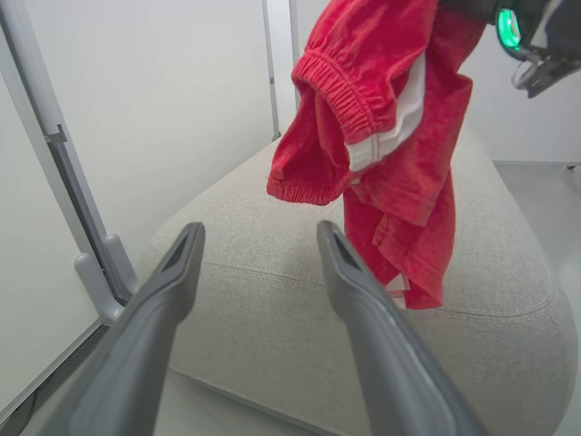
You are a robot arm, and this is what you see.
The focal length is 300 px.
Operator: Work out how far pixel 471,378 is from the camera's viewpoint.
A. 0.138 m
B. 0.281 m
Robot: B. 0.281 m
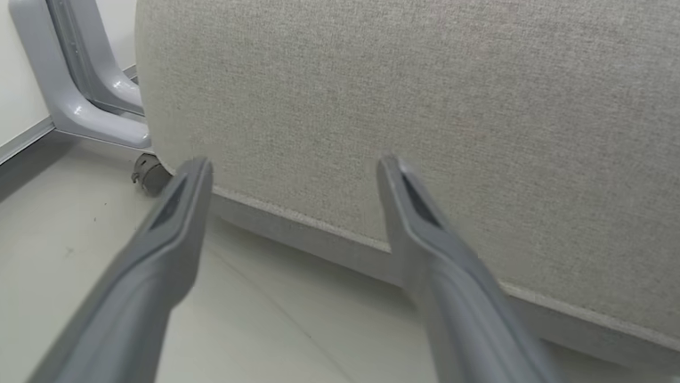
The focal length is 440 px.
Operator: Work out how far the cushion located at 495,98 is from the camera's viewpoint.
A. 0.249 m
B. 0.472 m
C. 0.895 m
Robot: A. 0.249 m
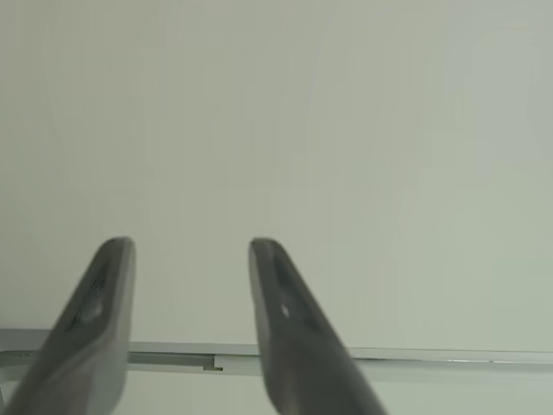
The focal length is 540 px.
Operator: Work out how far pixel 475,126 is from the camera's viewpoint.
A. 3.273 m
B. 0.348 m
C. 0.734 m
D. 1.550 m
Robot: C. 0.734 m
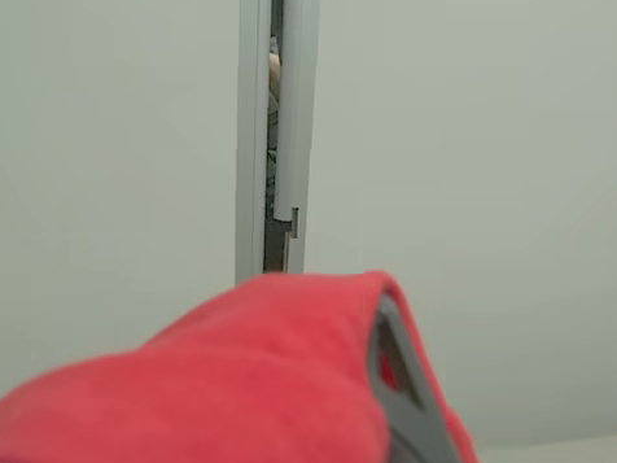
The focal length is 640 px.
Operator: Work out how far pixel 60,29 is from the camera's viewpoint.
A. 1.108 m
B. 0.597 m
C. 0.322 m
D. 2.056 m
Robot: B. 0.597 m
